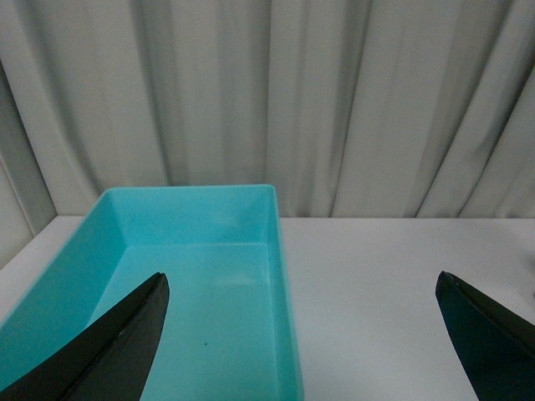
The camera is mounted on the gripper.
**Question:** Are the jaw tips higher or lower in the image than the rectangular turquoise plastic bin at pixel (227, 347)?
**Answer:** higher

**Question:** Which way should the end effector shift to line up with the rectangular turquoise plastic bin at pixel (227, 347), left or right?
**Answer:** left

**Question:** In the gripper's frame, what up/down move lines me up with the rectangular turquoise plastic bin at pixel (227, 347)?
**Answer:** down by 25 cm

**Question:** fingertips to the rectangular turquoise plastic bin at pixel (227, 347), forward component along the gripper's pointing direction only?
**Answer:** ~16 cm

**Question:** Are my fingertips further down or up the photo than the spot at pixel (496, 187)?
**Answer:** down

